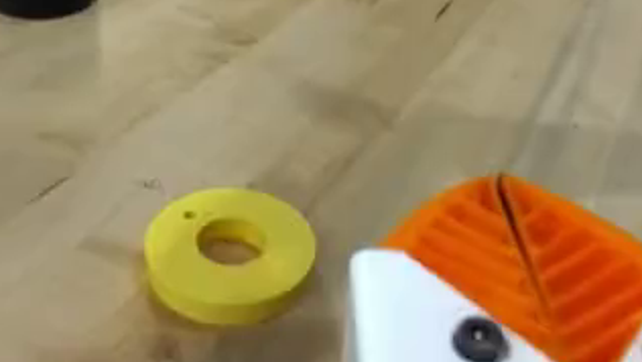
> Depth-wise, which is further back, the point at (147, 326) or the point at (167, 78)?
the point at (167, 78)
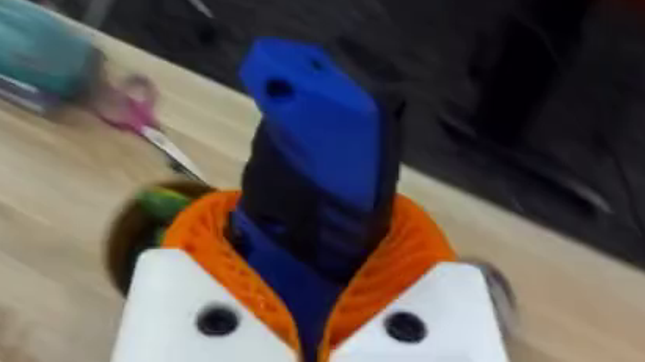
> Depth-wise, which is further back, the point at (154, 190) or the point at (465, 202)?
the point at (465, 202)
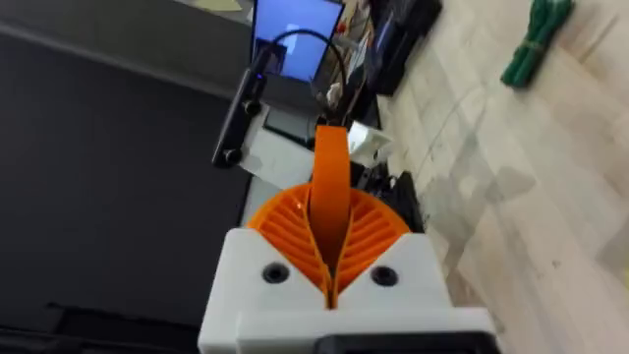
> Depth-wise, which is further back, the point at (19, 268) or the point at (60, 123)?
the point at (60, 123)
